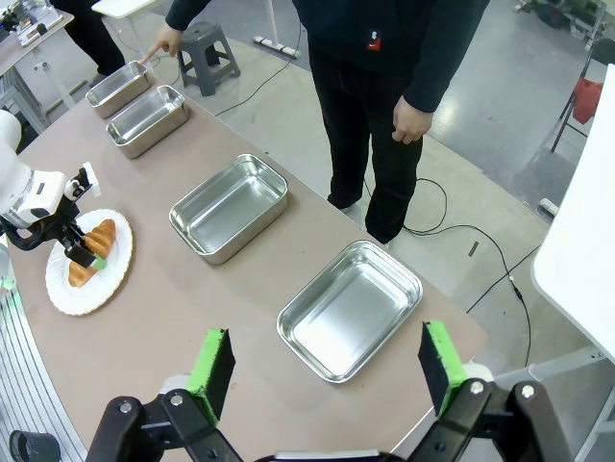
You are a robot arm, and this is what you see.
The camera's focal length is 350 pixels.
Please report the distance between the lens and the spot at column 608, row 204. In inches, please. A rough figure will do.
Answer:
22
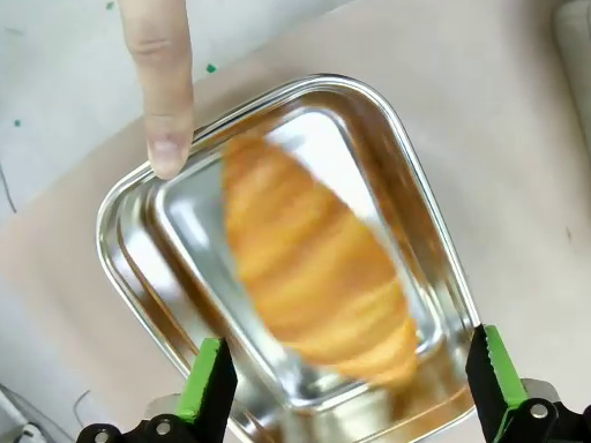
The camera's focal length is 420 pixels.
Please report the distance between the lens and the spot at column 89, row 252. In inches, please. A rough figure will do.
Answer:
8
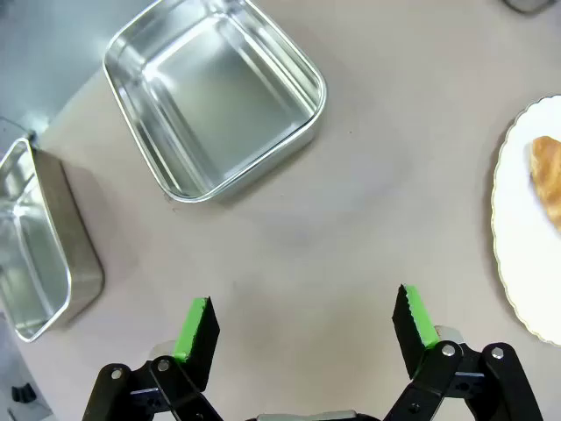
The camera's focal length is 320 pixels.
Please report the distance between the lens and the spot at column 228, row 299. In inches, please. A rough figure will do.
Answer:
10
